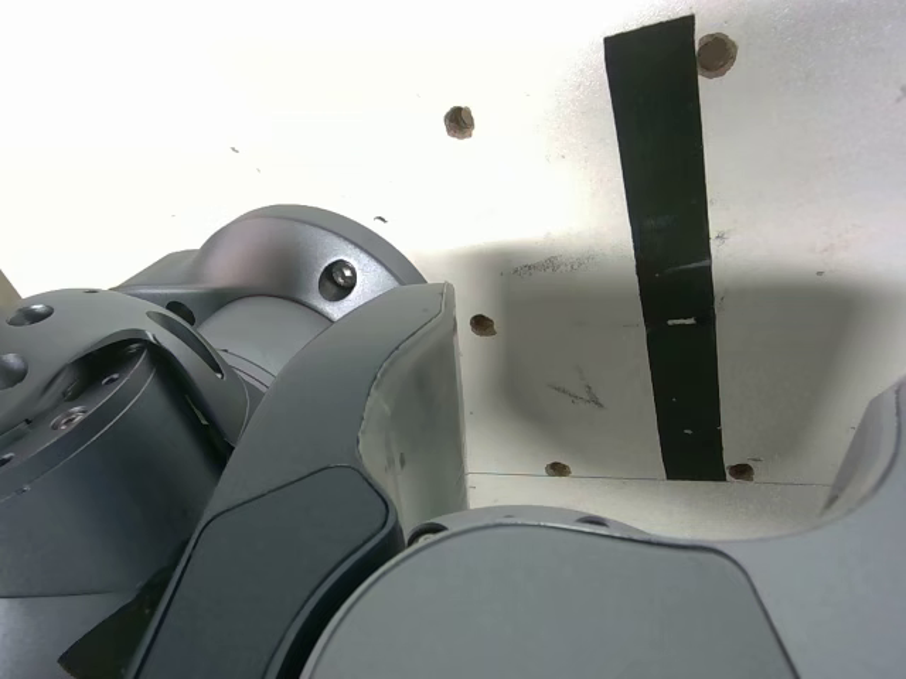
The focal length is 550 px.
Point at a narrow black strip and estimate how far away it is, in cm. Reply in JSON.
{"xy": [653, 74], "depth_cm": 13.2}
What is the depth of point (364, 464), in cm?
7.5
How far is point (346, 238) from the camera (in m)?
0.174
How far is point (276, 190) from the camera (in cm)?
18.3
